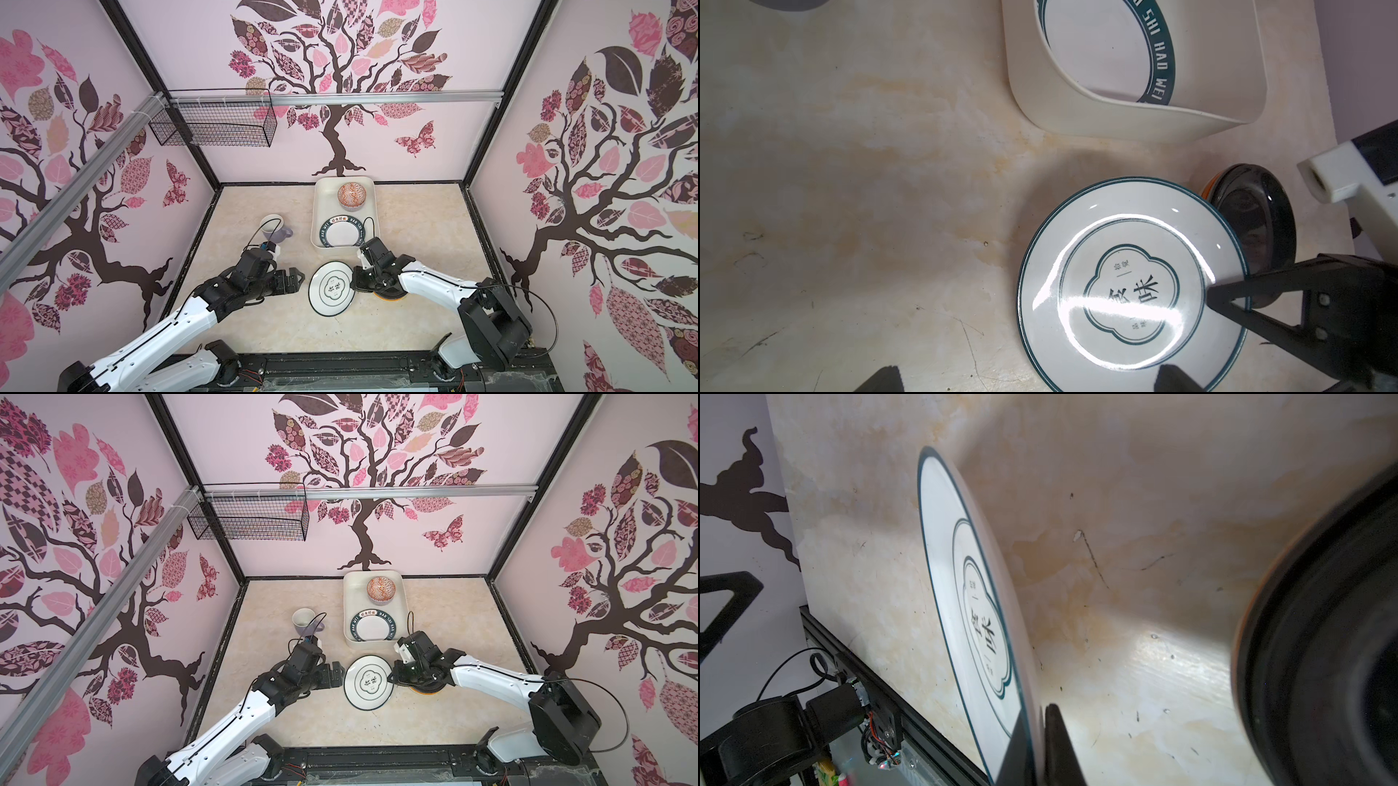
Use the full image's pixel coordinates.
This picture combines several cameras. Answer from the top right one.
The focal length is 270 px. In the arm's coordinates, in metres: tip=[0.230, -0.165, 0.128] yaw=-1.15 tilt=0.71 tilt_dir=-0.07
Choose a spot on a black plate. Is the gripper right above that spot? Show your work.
Black plate: at (1254, 234)
Spot straight below the gripper: (962, 326)
Error right in the image ~ 0.338 m
Error up in the image ~ 0.080 m
Image right, in the arm's axes = (cos(yaw), sin(yaw)) = (cos(-1.15), sin(-1.15)) = (0.408, -0.913)
Image up, in the arm's axes = (-sin(yaw), cos(yaw)) = (0.913, 0.408)
Move = error right * image right + error up * image up = 0.338 * (0.408, -0.913) + 0.080 * (0.913, 0.408) = (0.211, -0.276) m
Goal = tip + move = (0.230, -0.165) + (0.211, -0.276) = (0.441, -0.441) m
Length of the move = sqrt(0.211**2 + (-0.276)**2) = 0.347 m
Lined up (within 0.02 m)? 0.347 >= 0.02, so no
